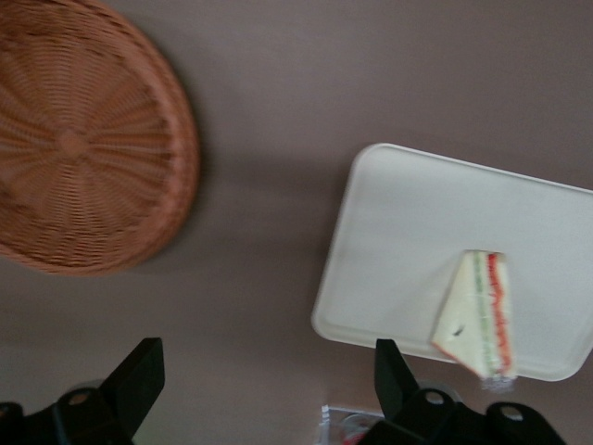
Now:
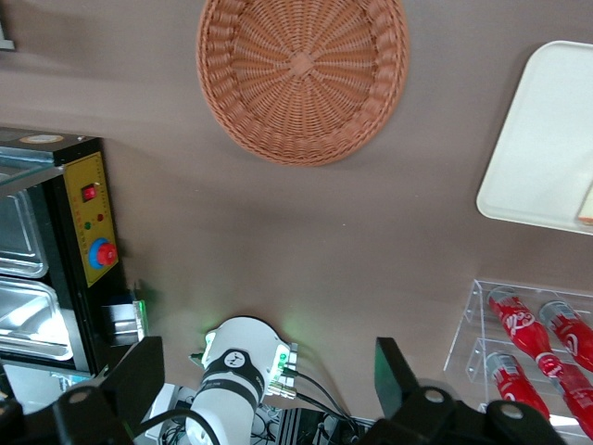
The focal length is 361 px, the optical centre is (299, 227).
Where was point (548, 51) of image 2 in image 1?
[376, 154]
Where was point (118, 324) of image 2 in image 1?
out of view
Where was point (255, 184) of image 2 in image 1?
[36, 286]
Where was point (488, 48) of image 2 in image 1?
[309, 143]
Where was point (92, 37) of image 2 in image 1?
out of view
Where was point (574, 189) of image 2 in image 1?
[425, 309]
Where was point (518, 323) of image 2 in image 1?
out of view
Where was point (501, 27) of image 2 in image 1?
[321, 121]
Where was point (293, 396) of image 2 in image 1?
out of view
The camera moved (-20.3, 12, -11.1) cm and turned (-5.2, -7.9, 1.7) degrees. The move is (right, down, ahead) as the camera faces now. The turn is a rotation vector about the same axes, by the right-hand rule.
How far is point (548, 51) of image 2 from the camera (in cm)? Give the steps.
Same point in image 1: (376, 154)
Lens distortion: small
With the camera's turn undone = (376, 154) rotated by (5.2, 7.9, -1.7) degrees = (430, 112)
Parallax in x = 430 - 548 = -118 px
Pixels from centre = 430 - 299 = 131 px
Depth = (focal length · move right - pixels from centre · move ahead) / parallax = (361 · (-20.3) - 131 · (-11.1)) / (-118) = (-7328.3 - (-1454.1)) / (-118) = -5874.2 / (-118) = 49.8 cm
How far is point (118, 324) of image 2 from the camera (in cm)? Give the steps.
Same point in image 1: out of view, so can't triangulate
Depth by eye ≈ 73.5 cm
